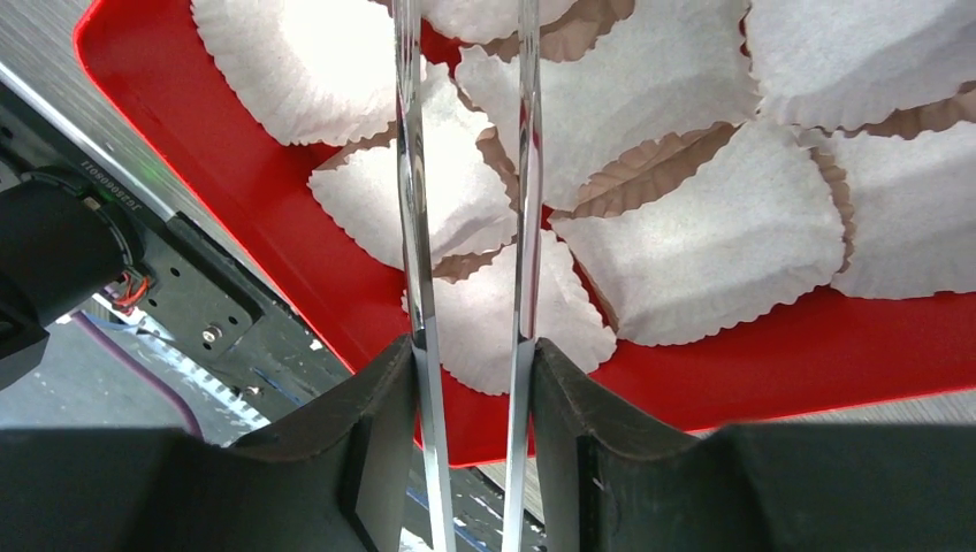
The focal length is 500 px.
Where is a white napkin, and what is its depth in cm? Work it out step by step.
Location: (723, 250)
Opposite edges: (605, 297), (825, 184)
Size in pixels = √((825 - 605)² + (297 - 184)²) = 247 px
True size ≈ 8.5 cm
Depth = focal length × true size / size in pixels = 500 × 8.5 / 247 = 17.2 cm
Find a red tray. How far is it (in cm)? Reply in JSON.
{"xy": [841, 351], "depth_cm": 15.5}
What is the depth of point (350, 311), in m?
0.204
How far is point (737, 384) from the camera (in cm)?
16.8
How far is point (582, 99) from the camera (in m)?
0.162
